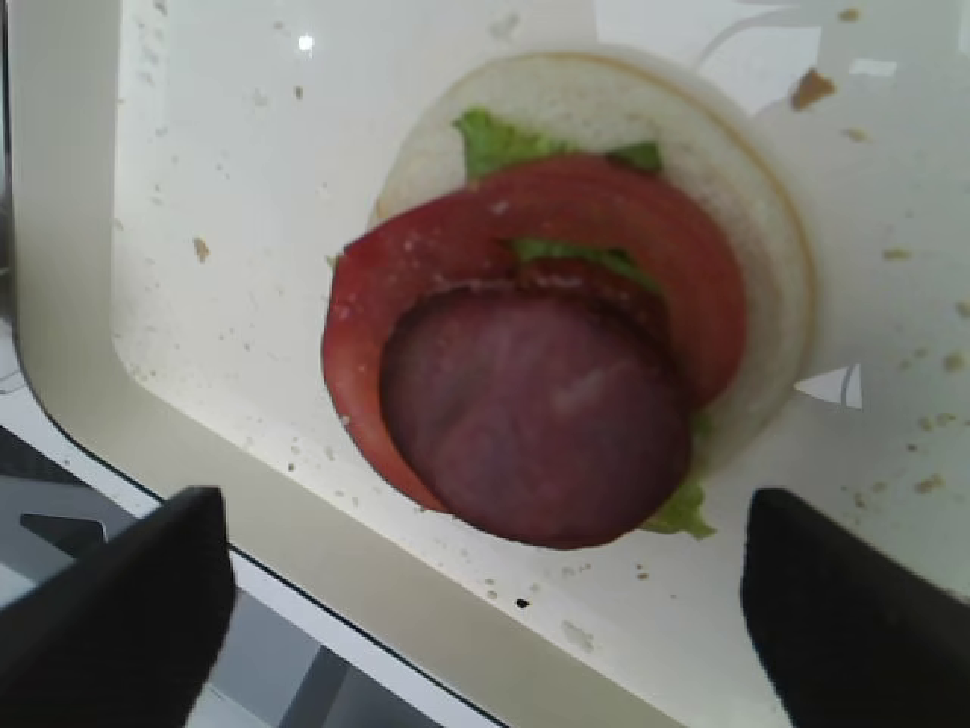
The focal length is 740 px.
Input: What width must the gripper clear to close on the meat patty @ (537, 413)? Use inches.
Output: approximately 2.3 inches
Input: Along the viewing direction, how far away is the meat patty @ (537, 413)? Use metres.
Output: approximately 0.135 metres
